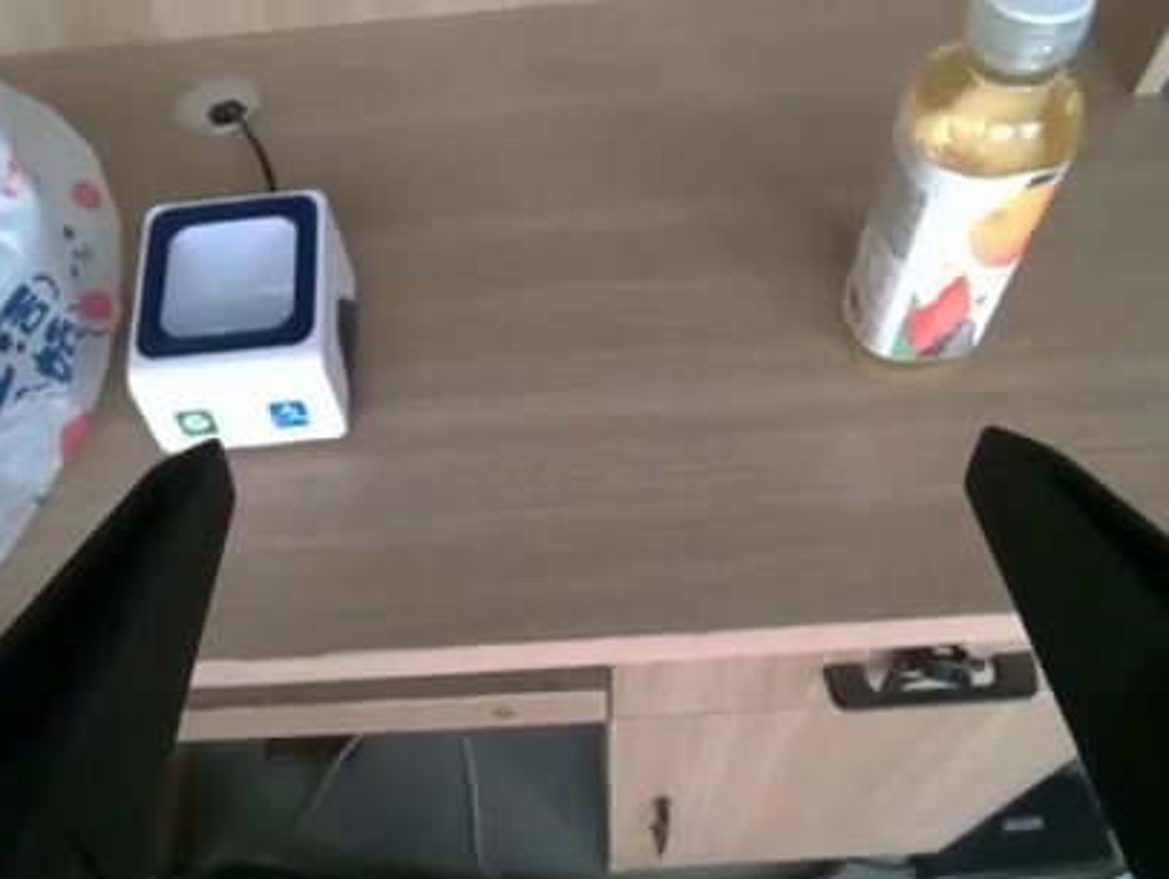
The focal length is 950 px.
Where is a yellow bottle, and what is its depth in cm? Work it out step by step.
Pixel: (957, 188)
Endpoints: (893, 152), (1053, 198)
Size in the image = sqrt((1053 - 893)**2 + (198 - 152)**2) = 166 px
Real size ~ 6.6 cm
Depth = focal length * real size / size in the image = 950 * 6.6 / 166 = 37.8 cm
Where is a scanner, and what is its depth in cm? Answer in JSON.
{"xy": [243, 318], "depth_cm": 44.4}
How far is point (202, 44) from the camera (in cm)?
66.8
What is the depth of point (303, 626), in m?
0.424
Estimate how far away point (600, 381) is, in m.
0.487
